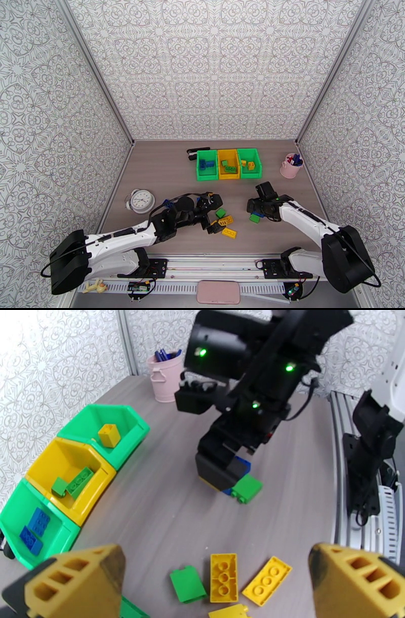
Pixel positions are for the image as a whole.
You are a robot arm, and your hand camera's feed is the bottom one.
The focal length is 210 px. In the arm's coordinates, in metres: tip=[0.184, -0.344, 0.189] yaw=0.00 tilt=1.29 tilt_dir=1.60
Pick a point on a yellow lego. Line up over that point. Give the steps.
Yellow lego: pixel (109, 435)
Spot straight below the gripper: (224, 600)
Error right in the picture ≈ -0.225 m
Error up in the picture ≈ 0.287 m
Picture right, in the arm's axes = (cos(yaw), sin(yaw)) = (cos(0.00), sin(0.00)) = (1.000, 0.000)
Picture up, in the arm's axes = (-sin(yaw), cos(yaw)) = (0.000, 1.000)
Move = error right · picture right + error up · picture up = -0.225 · (1.000, 0.000) + 0.287 · (0.000, 1.000) = (-0.225, 0.287) m
Target = tip + move = (0.184, -0.344) + (-0.225, 0.287) = (-0.041, -0.057) m
Distance to move = √((-0.225)² + 0.287²) = 0.365 m
Lined up before the move (within 0.02 m)? 0.365 ≥ 0.02, so no
